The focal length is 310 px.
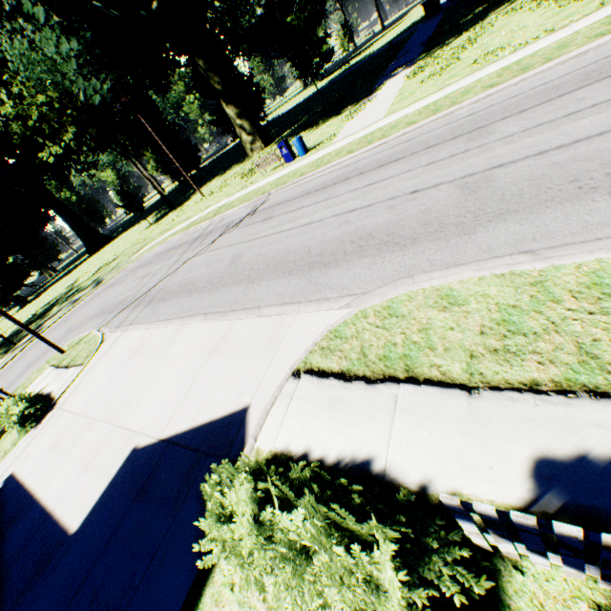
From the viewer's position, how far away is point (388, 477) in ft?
11.1

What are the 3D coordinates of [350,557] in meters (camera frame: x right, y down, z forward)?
(0.40, 2.19, 2.66)

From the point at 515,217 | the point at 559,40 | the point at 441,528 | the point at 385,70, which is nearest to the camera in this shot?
the point at 441,528

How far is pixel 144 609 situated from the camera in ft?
12.7

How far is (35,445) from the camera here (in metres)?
9.09

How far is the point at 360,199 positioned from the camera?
30.9 feet

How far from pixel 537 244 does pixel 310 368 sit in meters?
4.06

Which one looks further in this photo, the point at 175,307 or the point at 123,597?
the point at 175,307

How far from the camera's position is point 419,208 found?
23.7 ft

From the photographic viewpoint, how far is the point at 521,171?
6215 mm

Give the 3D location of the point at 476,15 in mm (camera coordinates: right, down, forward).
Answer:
(12104, -20466, 21578)

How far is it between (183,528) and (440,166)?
956 cm

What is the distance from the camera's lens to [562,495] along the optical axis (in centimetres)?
259

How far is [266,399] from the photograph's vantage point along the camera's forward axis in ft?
17.4

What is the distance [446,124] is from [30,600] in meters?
15.1

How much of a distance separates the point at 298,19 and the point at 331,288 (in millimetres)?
66594

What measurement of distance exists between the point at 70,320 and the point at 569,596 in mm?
25062

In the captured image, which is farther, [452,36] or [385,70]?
[385,70]

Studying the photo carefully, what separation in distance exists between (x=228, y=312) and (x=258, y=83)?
47346mm

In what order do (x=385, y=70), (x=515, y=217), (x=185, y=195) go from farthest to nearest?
(x=185, y=195)
(x=385, y=70)
(x=515, y=217)

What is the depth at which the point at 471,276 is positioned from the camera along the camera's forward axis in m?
4.81

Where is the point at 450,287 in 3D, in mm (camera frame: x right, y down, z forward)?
(2304, -281, 4867)

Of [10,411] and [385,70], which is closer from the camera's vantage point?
[10,411]
